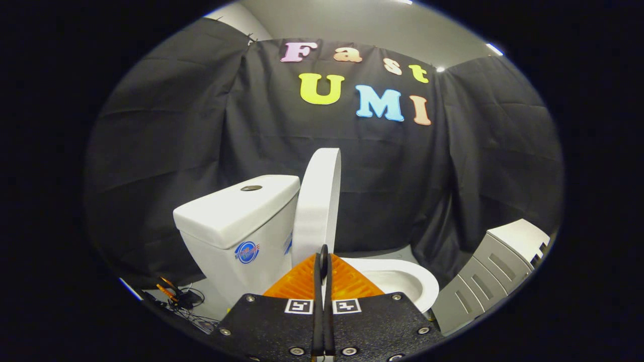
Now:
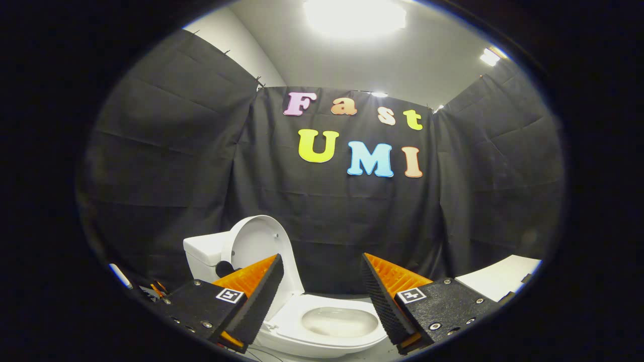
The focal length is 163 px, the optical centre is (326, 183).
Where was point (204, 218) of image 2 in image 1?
[199, 180]
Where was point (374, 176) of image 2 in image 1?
[384, 119]
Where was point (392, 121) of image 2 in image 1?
[399, 72]
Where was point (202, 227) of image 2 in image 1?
[196, 191]
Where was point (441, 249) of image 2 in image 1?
[452, 200]
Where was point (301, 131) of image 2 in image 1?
[302, 75]
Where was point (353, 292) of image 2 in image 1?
[367, 248]
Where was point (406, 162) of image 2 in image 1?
[414, 109]
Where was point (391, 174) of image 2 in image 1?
[402, 118]
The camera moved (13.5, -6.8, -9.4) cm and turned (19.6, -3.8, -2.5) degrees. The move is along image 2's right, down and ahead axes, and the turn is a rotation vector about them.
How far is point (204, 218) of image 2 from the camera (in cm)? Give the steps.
Same point in image 1: (199, 180)
Lens distortion: too large to triangulate
Depth ≈ 88.6 cm
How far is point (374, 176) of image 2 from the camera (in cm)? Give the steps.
Same point in image 1: (384, 119)
Lens distortion: too large to triangulate
Depth ≈ 122.9 cm
